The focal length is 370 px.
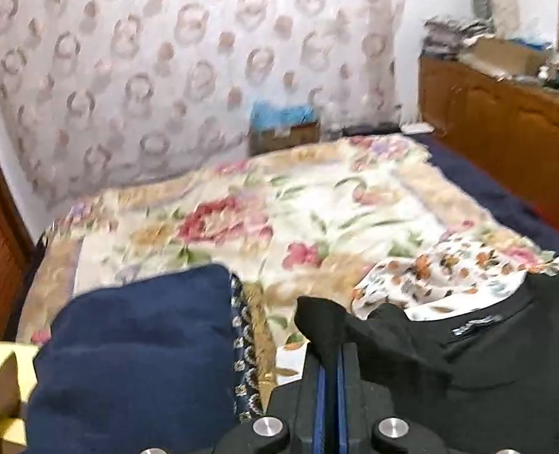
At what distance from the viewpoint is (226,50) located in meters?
1.77

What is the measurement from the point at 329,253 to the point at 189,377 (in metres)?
0.68

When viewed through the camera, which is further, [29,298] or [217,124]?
[217,124]

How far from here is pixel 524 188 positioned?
1430mm

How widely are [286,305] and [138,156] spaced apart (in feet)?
5.08

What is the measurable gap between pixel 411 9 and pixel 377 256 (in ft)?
5.70

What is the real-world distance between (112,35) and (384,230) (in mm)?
1645

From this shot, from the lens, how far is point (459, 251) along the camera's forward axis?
75.8cm

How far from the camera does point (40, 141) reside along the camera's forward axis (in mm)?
1738

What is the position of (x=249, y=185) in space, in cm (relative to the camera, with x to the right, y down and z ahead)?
(-9.7, -13.3, 119.8)

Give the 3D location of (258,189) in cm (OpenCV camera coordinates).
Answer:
(-6.8, -11.6, 116.7)

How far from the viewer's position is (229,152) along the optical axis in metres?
2.05

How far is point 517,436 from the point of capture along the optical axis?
210 mm

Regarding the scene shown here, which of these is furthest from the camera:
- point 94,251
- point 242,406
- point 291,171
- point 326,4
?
point 326,4

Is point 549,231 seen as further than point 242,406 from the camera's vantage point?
Yes

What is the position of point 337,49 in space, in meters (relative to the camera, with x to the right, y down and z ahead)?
(0.282, -0.979, 1.854)

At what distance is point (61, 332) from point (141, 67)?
1.79 metres

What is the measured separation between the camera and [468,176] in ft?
3.62

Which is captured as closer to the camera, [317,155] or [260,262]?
[260,262]

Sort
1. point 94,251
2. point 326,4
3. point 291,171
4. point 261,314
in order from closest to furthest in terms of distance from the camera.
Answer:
point 261,314, point 94,251, point 291,171, point 326,4

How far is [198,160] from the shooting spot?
2033 mm

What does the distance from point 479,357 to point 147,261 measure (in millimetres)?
836

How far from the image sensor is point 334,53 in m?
1.86
